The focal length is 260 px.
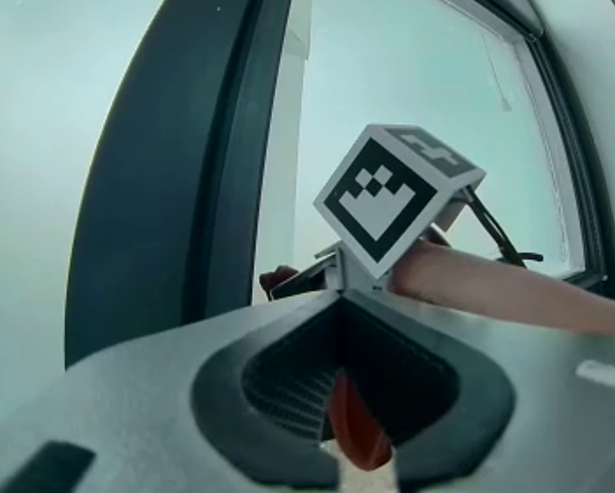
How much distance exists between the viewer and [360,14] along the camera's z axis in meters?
0.360

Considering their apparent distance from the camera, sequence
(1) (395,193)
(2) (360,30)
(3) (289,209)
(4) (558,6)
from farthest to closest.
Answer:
(4) (558,6) → (2) (360,30) → (3) (289,209) → (1) (395,193)

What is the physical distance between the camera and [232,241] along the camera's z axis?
207 mm

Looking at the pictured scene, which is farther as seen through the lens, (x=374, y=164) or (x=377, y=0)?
(x=377, y=0)

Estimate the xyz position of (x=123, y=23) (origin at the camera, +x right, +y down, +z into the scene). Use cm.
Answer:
(-24.5, -25.6, 22.2)

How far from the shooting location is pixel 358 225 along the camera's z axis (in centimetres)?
15.1

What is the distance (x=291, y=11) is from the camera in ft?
1.030

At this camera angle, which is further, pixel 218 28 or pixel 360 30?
pixel 360 30

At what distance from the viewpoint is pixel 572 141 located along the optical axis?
0.476 metres

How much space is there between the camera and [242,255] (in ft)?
0.687

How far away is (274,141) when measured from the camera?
0.307 meters

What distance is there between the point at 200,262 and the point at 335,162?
0.714ft

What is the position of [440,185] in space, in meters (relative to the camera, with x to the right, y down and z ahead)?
(0.067, -0.028, 0.122)

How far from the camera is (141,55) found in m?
0.155

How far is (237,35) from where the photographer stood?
0.182 meters

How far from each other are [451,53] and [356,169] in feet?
1.807

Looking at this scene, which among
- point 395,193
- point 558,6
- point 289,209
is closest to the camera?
point 395,193

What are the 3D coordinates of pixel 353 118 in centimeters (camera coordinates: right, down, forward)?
(6.4, -18.0, 34.4)

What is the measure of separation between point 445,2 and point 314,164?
638 mm

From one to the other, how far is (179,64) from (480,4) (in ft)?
2.590

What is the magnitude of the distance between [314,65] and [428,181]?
1.016 ft

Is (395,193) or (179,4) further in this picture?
(179,4)

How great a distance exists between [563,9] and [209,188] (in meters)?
1.142
